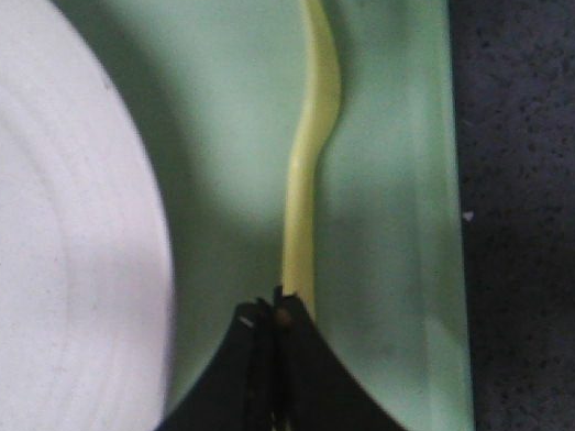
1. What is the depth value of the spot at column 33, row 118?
15.7 cm
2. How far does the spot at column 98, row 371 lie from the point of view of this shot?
16.2 cm
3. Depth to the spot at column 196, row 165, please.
16.2 cm
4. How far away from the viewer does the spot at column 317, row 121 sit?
15.9 cm
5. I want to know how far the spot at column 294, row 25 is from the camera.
16.0 cm
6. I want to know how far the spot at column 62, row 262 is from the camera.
16.3 cm
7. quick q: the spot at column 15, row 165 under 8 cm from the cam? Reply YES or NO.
NO
